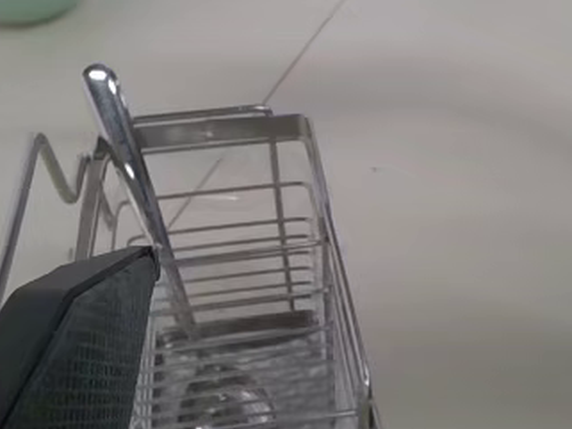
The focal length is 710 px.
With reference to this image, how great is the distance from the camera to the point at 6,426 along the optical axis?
0.200 feet

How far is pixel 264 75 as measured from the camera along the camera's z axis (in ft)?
2.01

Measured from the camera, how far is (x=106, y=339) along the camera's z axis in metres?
0.08

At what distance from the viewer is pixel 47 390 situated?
0.221 feet

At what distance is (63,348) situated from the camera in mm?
71

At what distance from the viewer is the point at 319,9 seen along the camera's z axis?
2.328ft
